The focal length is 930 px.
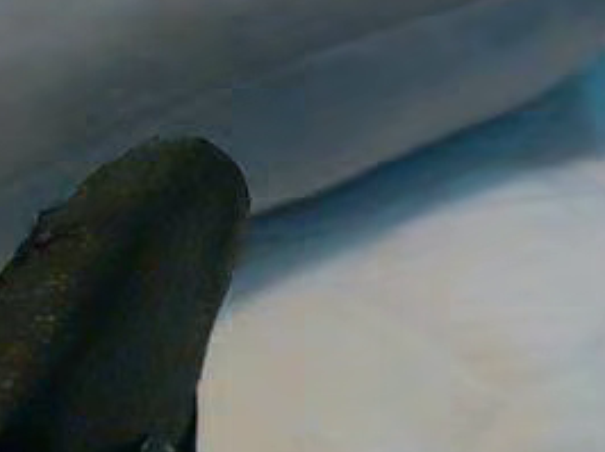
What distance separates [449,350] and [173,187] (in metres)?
0.285

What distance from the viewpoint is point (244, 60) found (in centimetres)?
33.6

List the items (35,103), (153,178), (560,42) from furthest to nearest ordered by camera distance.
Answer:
1. (560,42)
2. (35,103)
3. (153,178)

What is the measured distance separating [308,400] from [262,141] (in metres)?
0.098

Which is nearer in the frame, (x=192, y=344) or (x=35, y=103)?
(x=192, y=344)

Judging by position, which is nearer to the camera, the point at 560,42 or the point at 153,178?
the point at 153,178

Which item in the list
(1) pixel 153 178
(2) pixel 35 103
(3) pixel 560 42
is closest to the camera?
(1) pixel 153 178

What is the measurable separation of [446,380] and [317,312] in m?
0.062

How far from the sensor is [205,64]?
33.4cm

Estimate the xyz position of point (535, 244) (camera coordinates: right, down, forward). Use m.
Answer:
(0.097, 0.008, 0.387)

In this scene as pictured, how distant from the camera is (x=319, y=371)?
36.9 cm

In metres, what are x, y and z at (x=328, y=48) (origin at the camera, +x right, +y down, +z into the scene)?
(0.010, -0.065, 0.343)

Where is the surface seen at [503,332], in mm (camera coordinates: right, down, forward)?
(77, 41, 361)

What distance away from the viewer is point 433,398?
352mm

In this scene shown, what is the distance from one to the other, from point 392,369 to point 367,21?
0.430 ft

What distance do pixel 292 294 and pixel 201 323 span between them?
30.3 cm

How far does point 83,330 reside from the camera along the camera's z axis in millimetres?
70

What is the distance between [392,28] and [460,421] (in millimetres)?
146

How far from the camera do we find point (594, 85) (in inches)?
18.01

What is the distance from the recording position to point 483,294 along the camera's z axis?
37.6cm

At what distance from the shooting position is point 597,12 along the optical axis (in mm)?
368

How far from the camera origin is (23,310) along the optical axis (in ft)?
0.237
